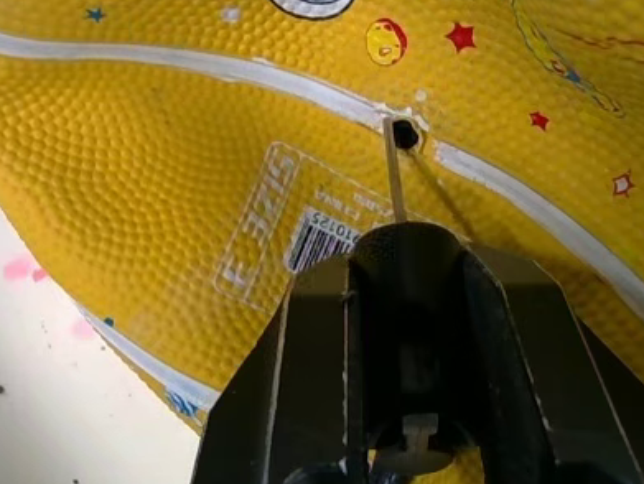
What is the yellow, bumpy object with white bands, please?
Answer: A dented, deflated-looking ball
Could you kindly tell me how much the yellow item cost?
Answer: Sorry, the photo can't show that.
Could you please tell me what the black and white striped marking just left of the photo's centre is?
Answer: It is a printed barcode.
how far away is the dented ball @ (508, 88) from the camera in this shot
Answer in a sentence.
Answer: The dented ball @ (508, 88) is at a depth of 104 millimetres.
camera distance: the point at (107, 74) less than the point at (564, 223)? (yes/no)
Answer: no
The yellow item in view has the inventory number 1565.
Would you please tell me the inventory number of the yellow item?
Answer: It is 1565.
